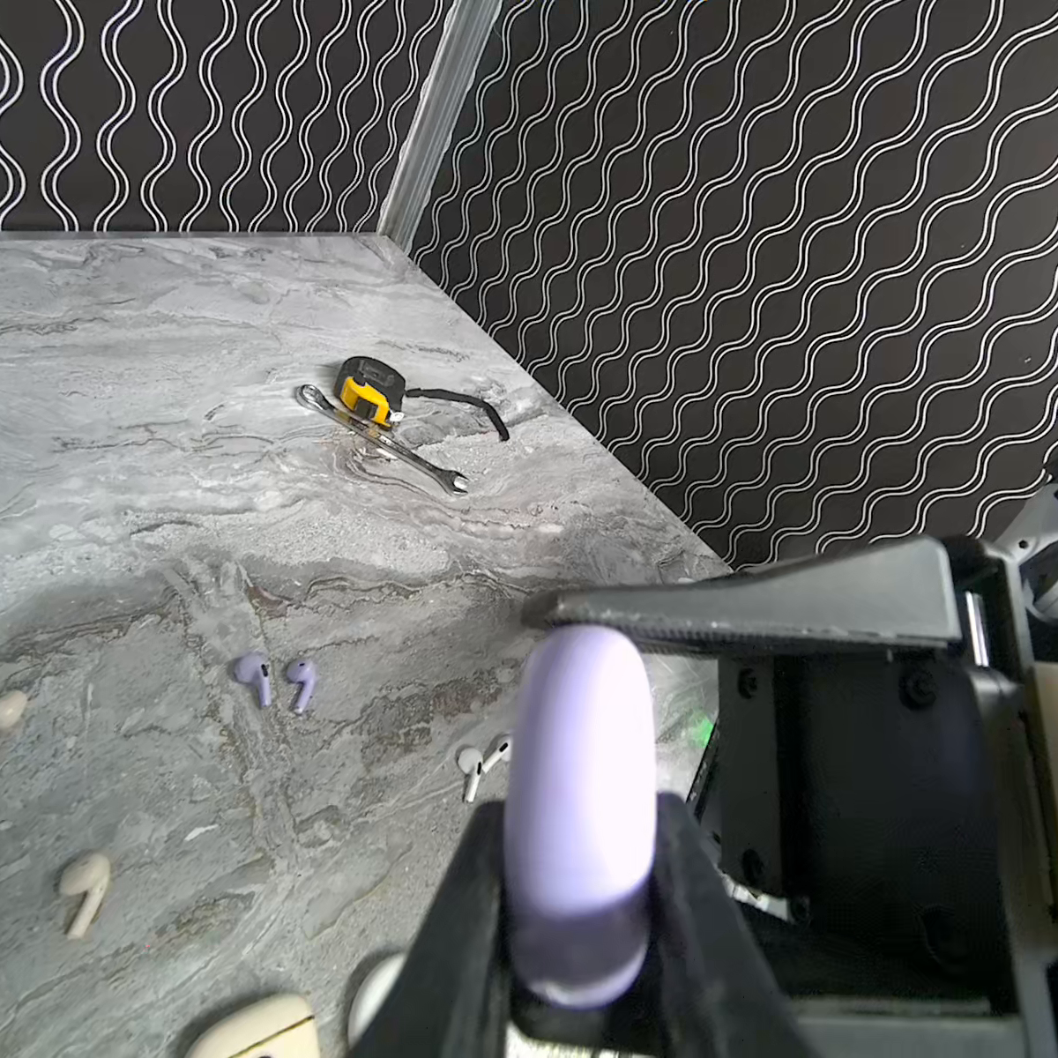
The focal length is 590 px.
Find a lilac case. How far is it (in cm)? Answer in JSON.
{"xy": [580, 715], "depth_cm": 8.2}
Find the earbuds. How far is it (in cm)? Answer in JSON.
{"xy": [307, 678], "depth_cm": 38.6}
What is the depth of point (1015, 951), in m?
0.099
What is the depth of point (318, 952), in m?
0.308
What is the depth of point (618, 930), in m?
0.075
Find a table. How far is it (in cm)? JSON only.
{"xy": [31, 412], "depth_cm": 40.8}
